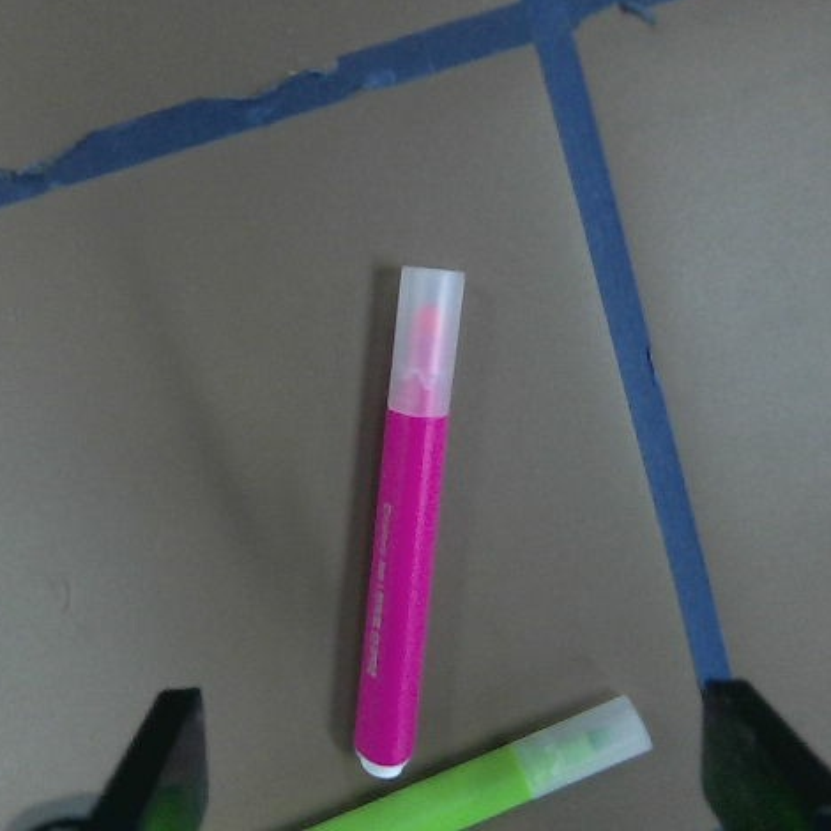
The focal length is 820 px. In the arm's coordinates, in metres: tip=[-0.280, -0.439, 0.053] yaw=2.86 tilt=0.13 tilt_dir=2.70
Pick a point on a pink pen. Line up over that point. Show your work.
Pink pen: pixel (428, 310)
Where the gripper would land: (411, 613)
Offset right in the image ≈ 0.005 m
Offset up in the image ≈ 0.075 m
Image right, in the arm's axes = (cos(yaw), sin(yaw)) = (cos(2.86), sin(2.86)) = (-0.961, 0.278)
Image up, in the arm's axes = (-sin(yaw), cos(yaw)) = (-0.278, -0.961)
Move = offset right × image right + offset up × image up = 0.005 × (-0.961, 0.278) + 0.075 × (-0.278, -0.961) = (-0.026, -0.071) m
Target = tip + move = (-0.280, -0.439) + (-0.026, -0.071) = (-0.306, -0.510) m
Length of the move = √((-0.026)² + (-0.071)²) = 0.076 m
Lined up before moving (within 0.02 m)? 0.076 ≥ 0.02, so no
